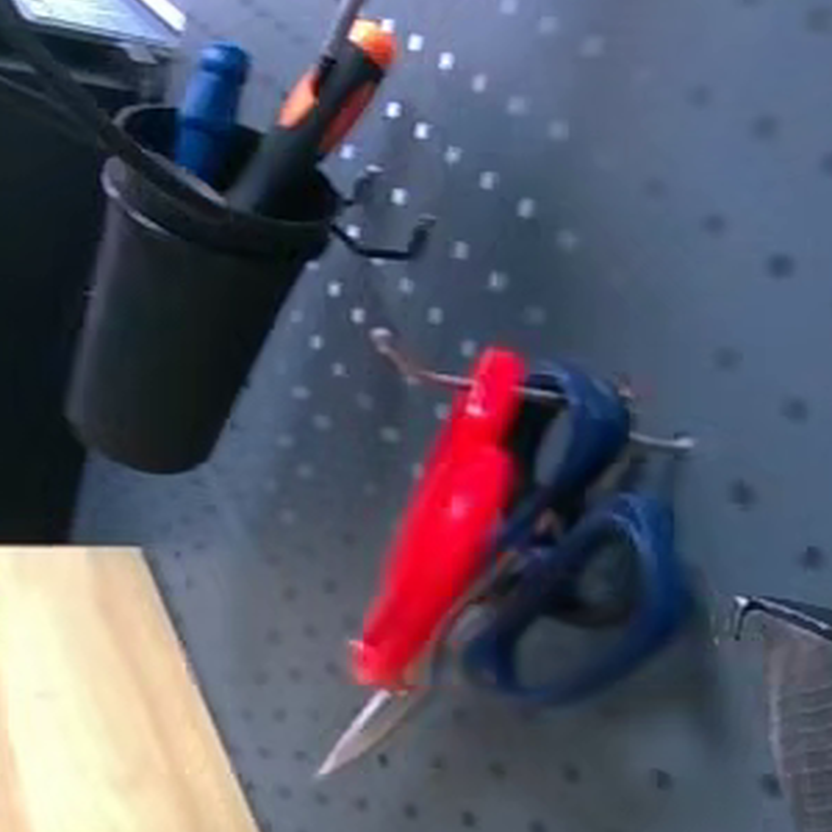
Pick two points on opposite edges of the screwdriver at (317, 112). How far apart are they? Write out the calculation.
Physical span ≈ 7.1 cm
Edge pixels: (242, 207), (384, 30)
Span in the image = √((384 - 242)² + (207 - 30)²) = 227 px
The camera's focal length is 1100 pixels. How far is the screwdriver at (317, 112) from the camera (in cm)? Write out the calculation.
Depth = focal length · physical span / span in the image = 1100 · 7.1 / 227 = 34.4 cm
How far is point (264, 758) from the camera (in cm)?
49.7
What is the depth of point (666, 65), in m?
0.281
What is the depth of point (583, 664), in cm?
28.2
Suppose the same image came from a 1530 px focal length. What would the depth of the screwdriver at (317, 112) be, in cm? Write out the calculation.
Depth = focal length · physical span / span in the image = 1530 · 7.1 / 227 = 47.9 cm
